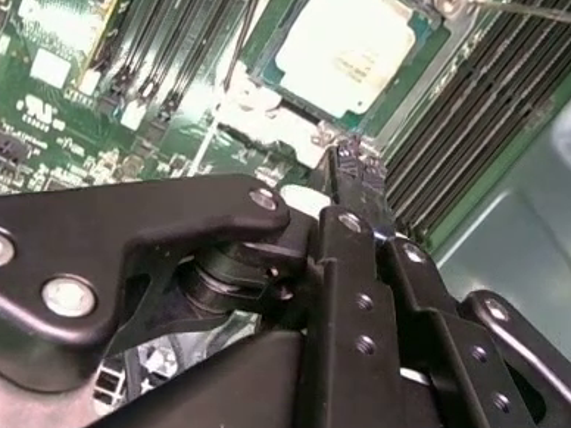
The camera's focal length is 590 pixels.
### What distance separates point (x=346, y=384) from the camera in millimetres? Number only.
73

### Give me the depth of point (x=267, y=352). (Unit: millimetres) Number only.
82

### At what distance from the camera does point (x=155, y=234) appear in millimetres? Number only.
91

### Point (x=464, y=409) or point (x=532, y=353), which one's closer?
point (x=464, y=409)

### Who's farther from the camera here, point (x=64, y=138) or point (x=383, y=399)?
point (x=64, y=138)

